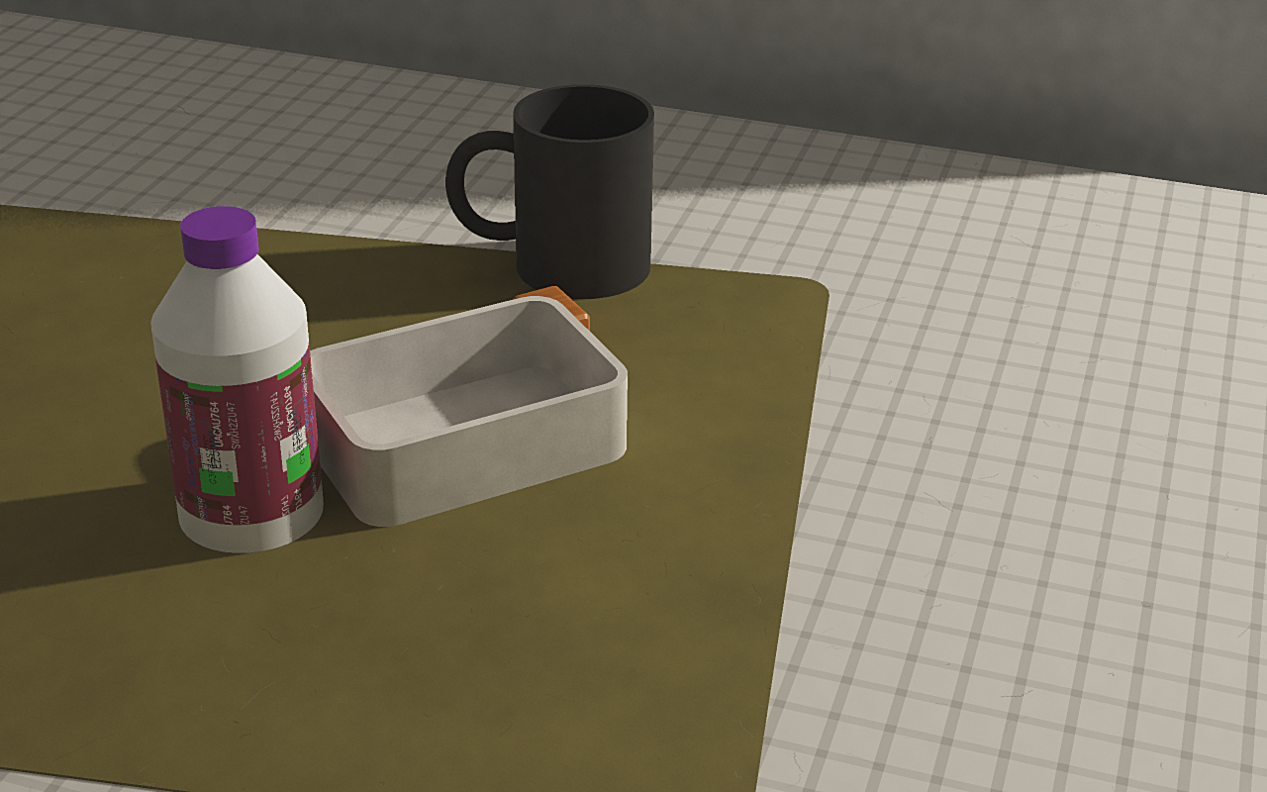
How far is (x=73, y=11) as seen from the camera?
1405 millimetres

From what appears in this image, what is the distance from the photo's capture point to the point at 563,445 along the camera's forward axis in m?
0.850

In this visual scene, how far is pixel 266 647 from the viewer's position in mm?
755

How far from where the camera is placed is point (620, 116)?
3.318 ft

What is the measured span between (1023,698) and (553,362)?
0.990ft

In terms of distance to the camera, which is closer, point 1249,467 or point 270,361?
point 270,361

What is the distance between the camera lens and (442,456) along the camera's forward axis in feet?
2.689

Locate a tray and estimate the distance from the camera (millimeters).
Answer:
[459,389], 915 millimeters

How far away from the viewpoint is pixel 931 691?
29.17 inches

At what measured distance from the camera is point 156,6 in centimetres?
138.0

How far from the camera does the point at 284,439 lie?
2.582ft

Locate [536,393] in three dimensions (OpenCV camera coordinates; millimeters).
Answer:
(-47, -1, 913)

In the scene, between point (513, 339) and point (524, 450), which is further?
point (513, 339)

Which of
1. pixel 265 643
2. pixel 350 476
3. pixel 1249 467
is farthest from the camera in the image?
pixel 1249 467

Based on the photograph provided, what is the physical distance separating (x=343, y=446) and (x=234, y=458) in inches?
2.19

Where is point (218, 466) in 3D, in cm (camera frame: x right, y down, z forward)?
(-17.3, 3.0, 78.3)

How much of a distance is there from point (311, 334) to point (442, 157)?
0.219m

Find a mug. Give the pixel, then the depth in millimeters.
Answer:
[572,189], 963 millimeters

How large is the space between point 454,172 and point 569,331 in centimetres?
14.1
